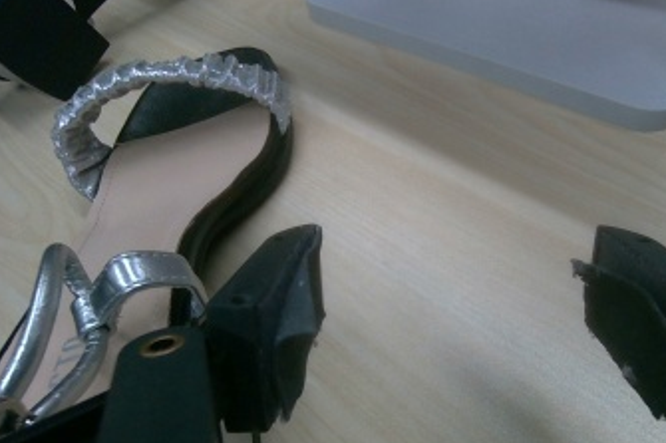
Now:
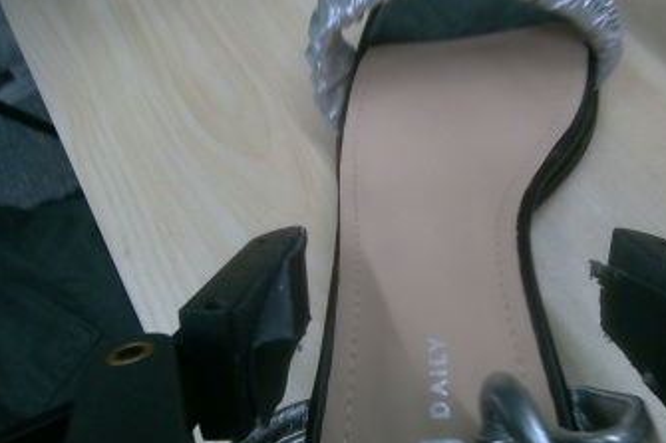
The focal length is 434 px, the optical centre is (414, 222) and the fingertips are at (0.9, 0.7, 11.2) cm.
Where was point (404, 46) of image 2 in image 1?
[146, 138]
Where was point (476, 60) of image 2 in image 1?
[199, 135]
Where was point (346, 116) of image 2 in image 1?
[98, 189]
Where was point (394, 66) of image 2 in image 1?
[137, 151]
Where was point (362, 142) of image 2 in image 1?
[108, 202]
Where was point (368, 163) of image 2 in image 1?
[110, 214]
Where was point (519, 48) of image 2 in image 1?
[228, 121]
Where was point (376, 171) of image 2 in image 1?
[114, 218]
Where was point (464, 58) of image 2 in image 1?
[191, 135]
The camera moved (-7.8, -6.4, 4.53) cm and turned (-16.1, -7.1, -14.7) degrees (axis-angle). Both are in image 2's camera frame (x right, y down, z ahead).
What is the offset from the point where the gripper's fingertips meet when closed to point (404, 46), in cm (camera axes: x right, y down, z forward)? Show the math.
Match in image 1: (146, 138)
Lens distortion: small
Corrected for the turn = (146, 138) rotated by (16.1, 7.1, 14.7) degrees = (235, -53)
Disparity in x = 235 − 404 = -169 px
Pixels from centre = 235 − 414 = -179 px
Depth = (focal length × move right − pixels from centre × move ahead) ÷ disparity = (434 × (-7.8) − (-179) × 4.53) ÷ (-169) = (-3385.2 − (-810.87)) ÷ (-169) = -2574.33 ÷ (-169) = 15.2 cm
Right of the camera = (x − centre x) × depth ÷ focal length = (404 − 414) × 15.2 ÷ 434 = -0.4 cm
Down from the camera = (y − centre y) × depth ÷ focal length = (46 − 222) × 15.2 ÷ 434 = -6.2 cm
From the fingertips = (right, down, depth) − fingertips = (-0.4, -6.2, 15.2) − (0.9, 0.7, 11.2) = (-1.3, -6.9, 4.0) cm
Between the fingers? no
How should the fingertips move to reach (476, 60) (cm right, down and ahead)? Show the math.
Match in image 1: (199, 135)
Lens distortion: small
Corrected for the turn = (199, 135) rotated by (16.1, 7.1, 14.7) degrees = (288, -45)
Disparity in x = 288 − 476 = -188 px
Pixels from centre = 288 − 414 = -126 px
Depth = (focal length × move right − pixels from centre × move ahead) ÷ disparity = (434 × (-7.8) − (-126) × 4.53) ÷ (-188) = (-3385.2 − (-570.78)) ÷ (-188) = -2814.42 ÷ (-188) = 15.0 cm
Right of the camera = (x − centre x) × depth ÷ focal length = (476 − 414) × 15.0 ÷ 434 = 2.1 cm
Down from the camera = (y − centre y) × depth ÷ focal length = (60 − 222) × 15.0 ÷ 434 = -5.6 cm
From the fingertips = (right, down, depth) − fingertips = (2.1, -5.6, 15.0) − (0.9, 0.7, 11.2) = (1.2, -6.3, 3.8) cm
Between the fingers? no
